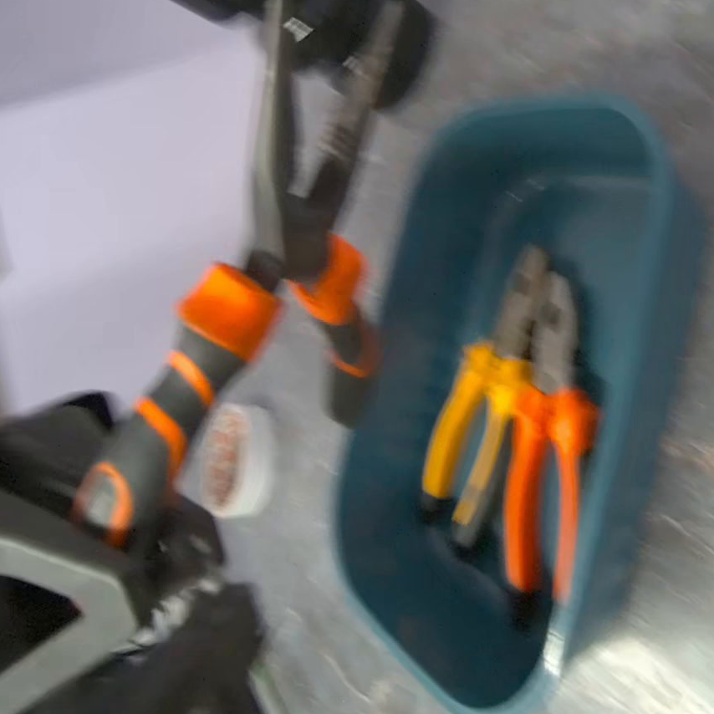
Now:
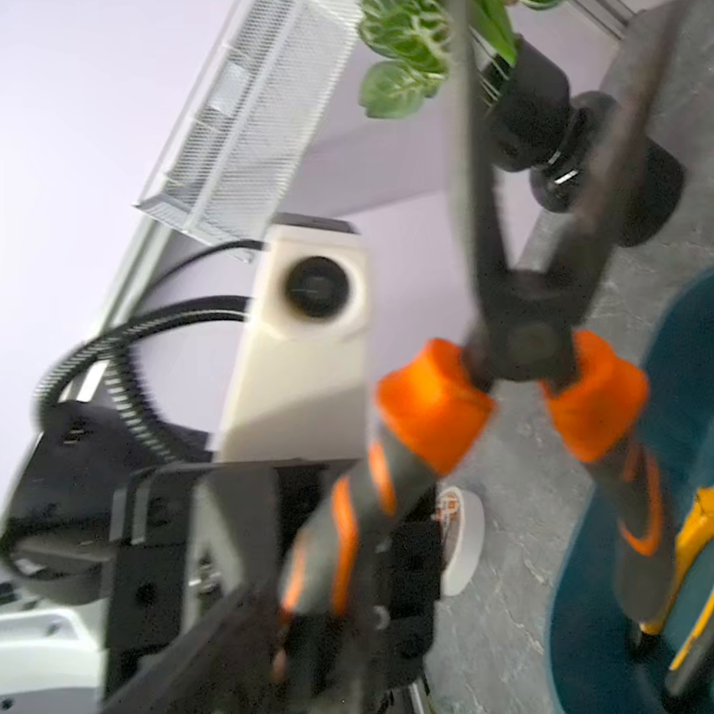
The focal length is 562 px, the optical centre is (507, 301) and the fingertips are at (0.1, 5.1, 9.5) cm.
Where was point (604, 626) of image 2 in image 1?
[392, 501]
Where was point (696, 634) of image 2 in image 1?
[477, 485]
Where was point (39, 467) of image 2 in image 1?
out of view
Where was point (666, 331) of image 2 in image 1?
[423, 195]
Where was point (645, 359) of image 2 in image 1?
[404, 228]
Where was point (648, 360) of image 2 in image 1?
[407, 228]
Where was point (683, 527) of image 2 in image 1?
[453, 386]
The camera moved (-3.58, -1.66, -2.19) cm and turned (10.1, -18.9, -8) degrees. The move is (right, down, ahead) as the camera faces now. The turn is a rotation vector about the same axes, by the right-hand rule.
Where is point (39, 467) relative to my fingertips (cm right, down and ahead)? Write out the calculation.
Same point in image 1: out of view, so can't triangulate
Depth by eye ≈ 21.9 cm
Right of the camera ≈ -18.3 cm
Down from the camera ≈ 6.1 cm
From the fingertips = (right, down, depth) - fingertips = (-18.3, 6.1, 21.9) - (0.1, 5.1, 9.5) = (-18.4, 1.0, 12.4) cm
Would closing now pinch that exact spot? no
